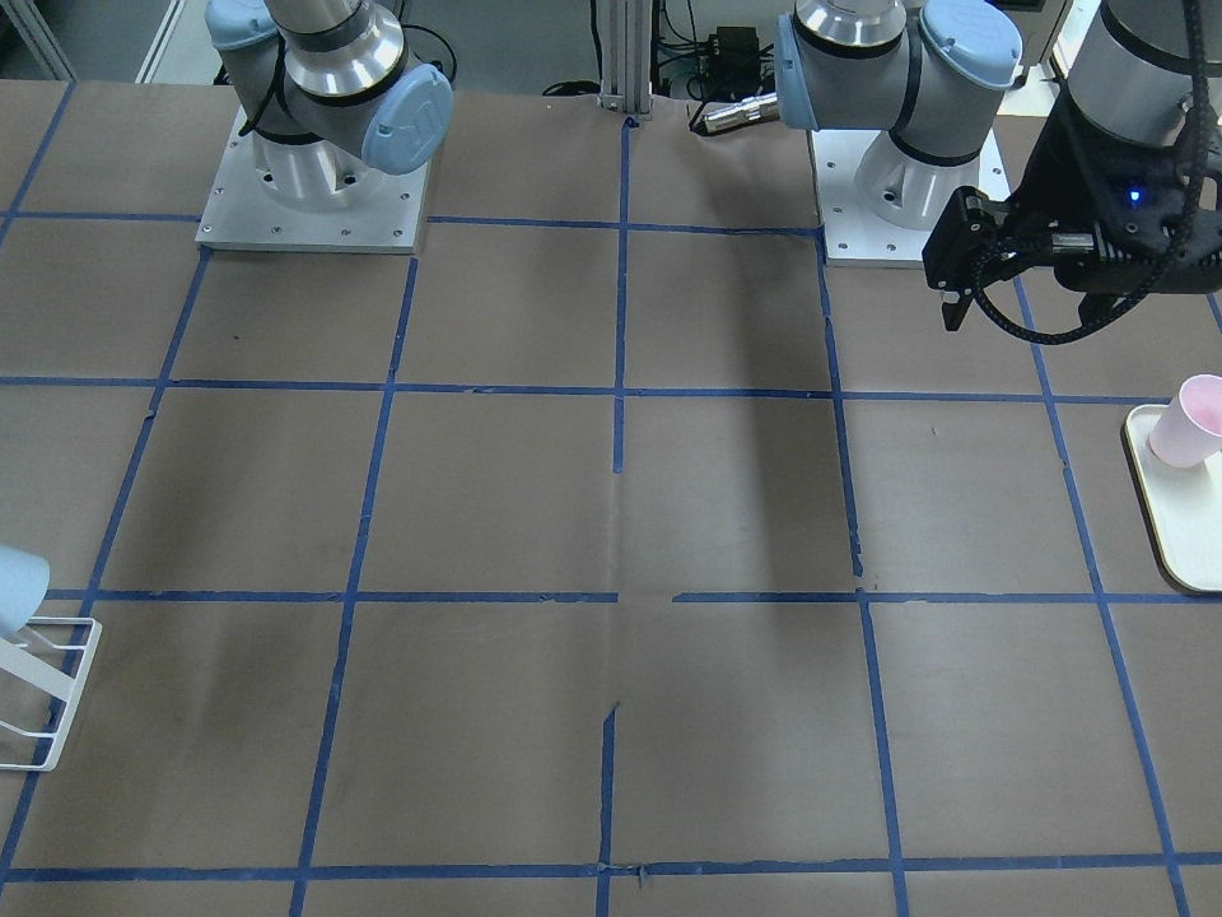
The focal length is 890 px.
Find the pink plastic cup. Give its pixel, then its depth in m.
(1207, 412), 0.939 m
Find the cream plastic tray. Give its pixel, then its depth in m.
(1208, 521), 0.922 m
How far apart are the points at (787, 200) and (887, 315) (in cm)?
21.5
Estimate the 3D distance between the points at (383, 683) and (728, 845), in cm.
33.6
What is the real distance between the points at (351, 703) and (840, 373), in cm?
60.4
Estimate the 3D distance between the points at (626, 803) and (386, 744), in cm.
21.7
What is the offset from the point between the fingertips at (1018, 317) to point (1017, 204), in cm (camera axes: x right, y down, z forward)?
-3.3, -4.9, -8.7
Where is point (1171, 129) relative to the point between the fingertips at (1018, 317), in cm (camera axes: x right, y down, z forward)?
0.6, -5.8, -17.3
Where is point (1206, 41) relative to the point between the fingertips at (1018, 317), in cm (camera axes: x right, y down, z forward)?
0.1, -8.2, -20.9
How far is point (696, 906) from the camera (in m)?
0.72
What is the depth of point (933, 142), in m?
1.00
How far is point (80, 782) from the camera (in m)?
0.74
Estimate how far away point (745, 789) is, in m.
0.77
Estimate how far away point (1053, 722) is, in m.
0.81
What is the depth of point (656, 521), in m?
0.90
